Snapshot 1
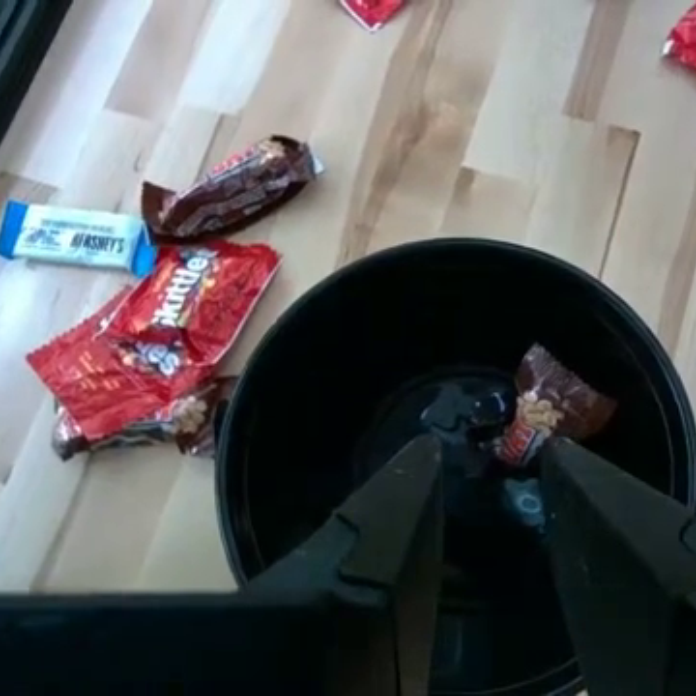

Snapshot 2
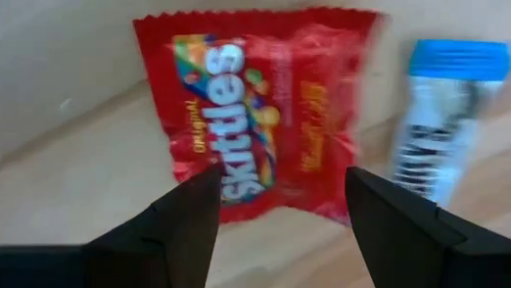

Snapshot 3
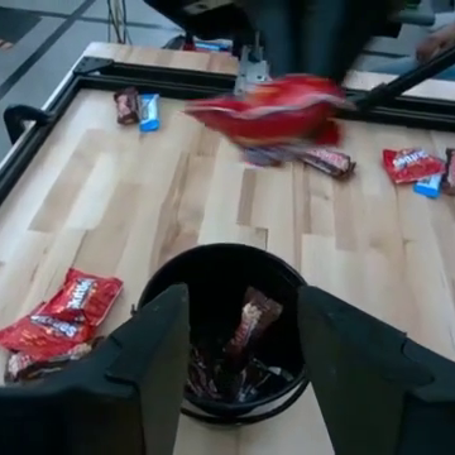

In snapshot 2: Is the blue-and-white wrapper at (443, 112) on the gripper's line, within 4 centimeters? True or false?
False

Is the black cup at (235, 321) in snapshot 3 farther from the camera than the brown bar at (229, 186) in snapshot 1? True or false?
True

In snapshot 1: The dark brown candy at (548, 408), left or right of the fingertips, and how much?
3.2 centimeters to the right

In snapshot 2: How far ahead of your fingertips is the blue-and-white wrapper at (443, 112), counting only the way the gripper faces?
0.8 centimeters

